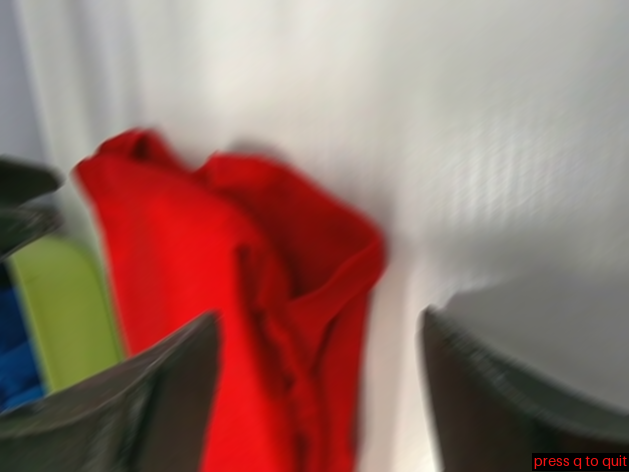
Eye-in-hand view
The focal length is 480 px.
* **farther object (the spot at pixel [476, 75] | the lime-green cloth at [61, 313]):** the lime-green cloth at [61, 313]
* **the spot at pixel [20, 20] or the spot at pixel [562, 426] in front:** the spot at pixel [562, 426]
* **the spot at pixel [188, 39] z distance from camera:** 244 mm
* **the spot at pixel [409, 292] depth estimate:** 156 mm
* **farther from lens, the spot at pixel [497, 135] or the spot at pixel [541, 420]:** the spot at pixel [497, 135]
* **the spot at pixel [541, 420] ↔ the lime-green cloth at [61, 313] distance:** 514 mm
